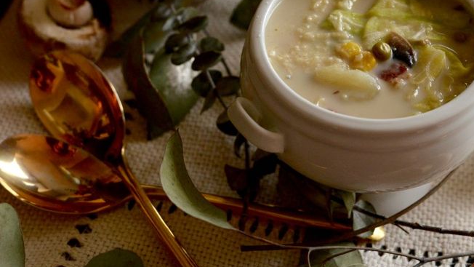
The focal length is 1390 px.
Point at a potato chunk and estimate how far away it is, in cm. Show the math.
Position in the image: (348, 81)
Opposite edges: (315, 70), (379, 89)
Size in pixels = √((379 − 315)² + (89 − 70)²) = 67 px
Physical size ≈ 3.0 cm
Depth = focal length × physical size / size in pixels = 1390 × 3.0 / 67 = 62.2 cm
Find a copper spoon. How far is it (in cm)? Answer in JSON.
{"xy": [102, 137], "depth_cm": 69.0}
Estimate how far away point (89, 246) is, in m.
0.661
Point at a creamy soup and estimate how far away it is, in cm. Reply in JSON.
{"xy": [374, 44], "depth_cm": 63.3}
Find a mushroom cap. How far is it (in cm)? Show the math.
Position in the image: (55, 30)
Opposite edges: (19, 8), (110, 28)
Size in pixels = √((110 − 19)² + (28 − 8)²) = 93 px
Physical size ≈ 4.9 cm
Depth = focal length × physical size / size in pixels = 1390 × 4.9 / 93 = 73.2 cm
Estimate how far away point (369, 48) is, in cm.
63.3
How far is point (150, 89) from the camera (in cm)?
69.0
